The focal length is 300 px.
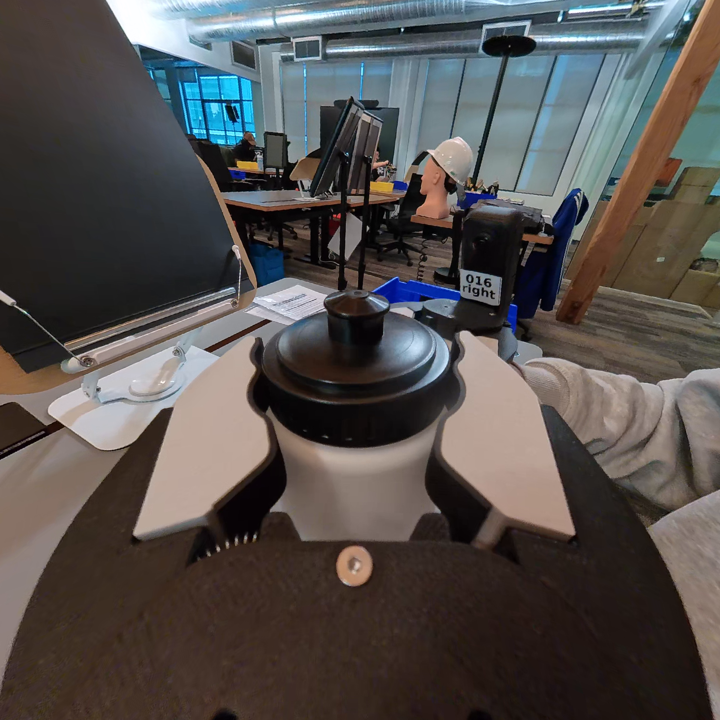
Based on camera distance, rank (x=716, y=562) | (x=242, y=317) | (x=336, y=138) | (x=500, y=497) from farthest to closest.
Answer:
(x=336, y=138) → (x=242, y=317) → (x=716, y=562) → (x=500, y=497)

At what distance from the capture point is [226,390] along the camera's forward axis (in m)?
0.09

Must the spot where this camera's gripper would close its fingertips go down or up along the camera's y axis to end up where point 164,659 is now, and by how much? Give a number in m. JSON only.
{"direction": "down", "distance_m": 0.050}

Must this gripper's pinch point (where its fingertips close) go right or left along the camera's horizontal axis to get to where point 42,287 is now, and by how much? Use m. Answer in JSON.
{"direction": "left", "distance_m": 0.304}

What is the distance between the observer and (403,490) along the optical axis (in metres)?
0.10

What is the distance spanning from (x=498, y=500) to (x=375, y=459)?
0.134ft

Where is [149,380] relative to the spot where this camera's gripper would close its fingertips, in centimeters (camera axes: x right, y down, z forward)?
(-33.7, 4.2, 34.2)

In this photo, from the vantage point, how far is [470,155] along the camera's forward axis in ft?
5.22

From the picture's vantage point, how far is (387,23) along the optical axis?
4.29 m

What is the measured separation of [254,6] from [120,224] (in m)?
6.42

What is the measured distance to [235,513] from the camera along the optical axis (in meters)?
0.07

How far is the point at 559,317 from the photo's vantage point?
269.9cm

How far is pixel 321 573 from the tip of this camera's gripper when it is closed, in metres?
0.10

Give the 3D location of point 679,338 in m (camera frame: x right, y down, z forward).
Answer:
(2.811, -0.193, 2.659)

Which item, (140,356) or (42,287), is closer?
(42,287)

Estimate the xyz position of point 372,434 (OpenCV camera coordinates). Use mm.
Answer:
(4, 23, 94)

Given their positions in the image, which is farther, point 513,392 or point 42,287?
point 42,287

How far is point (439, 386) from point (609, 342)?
10.145 feet

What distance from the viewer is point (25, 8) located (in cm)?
31.5

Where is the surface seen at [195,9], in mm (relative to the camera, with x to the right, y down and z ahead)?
(-2461, -5251, 4531)

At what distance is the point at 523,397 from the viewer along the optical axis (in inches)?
3.57

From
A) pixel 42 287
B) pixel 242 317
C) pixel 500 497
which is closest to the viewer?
pixel 500 497

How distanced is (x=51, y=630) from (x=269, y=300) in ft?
2.65

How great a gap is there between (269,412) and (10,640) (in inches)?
13.15

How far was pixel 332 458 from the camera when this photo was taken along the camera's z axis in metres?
0.10

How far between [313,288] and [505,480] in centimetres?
89.4

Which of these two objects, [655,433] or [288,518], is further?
[655,433]
